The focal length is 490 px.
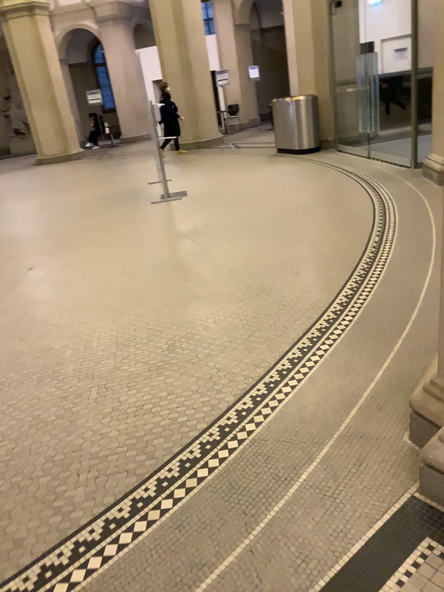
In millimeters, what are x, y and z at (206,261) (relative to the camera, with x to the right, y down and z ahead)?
(-133, -248, 4312)

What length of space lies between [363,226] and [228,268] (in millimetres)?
1437

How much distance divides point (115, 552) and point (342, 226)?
372cm

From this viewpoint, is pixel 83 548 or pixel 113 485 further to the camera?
pixel 113 485

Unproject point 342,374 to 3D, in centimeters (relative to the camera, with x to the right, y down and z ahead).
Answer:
(60, 42, 242)

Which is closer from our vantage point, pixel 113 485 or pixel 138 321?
pixel 113 485

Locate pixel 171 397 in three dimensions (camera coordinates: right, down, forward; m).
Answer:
(-0.25, 0.54, 2.44)

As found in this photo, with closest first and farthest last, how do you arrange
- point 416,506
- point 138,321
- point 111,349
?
point 416,506, point 111,349, point 138,321

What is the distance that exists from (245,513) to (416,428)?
2.45 ft

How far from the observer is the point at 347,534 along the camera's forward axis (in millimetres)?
1571

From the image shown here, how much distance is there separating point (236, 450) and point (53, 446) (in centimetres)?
83

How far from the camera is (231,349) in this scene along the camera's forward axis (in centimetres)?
281

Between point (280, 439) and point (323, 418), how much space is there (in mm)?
226

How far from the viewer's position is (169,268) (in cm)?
428

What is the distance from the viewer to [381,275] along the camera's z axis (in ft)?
11.6

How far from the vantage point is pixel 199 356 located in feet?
9.12

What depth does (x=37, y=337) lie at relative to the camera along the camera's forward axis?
3.32 meters

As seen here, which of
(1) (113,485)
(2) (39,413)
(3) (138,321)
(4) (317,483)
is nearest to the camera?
(4) (317,483)

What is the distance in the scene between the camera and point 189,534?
1655 millimetres

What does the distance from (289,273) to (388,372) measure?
61.0 inches

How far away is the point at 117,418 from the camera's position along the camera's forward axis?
2328 mm

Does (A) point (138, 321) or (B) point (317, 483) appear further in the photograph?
(A) point (138, 321)

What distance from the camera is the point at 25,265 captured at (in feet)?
16.2
